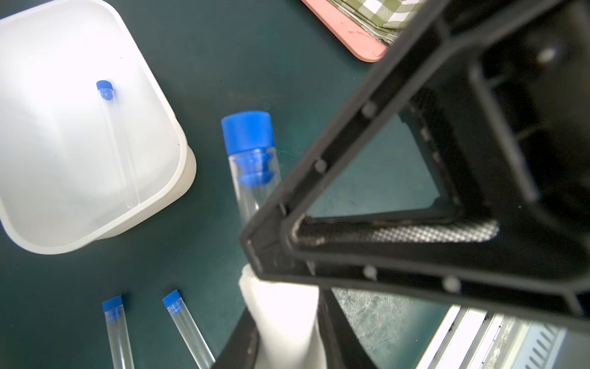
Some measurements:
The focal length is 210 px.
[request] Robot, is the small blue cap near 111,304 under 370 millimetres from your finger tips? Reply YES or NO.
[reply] YES
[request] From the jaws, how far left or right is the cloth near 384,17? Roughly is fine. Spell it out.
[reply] one hundred forty-four millimetres right
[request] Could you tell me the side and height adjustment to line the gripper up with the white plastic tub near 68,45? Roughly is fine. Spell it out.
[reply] two hundred seventy-seven millimetres left, one hundred ten millimetres up
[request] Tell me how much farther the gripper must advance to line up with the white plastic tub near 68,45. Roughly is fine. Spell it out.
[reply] two hundred thirty-six millimetres
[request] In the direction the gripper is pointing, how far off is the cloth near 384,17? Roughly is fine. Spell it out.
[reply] three hundred thirty millimetres
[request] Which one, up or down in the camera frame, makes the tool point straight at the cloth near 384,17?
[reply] up
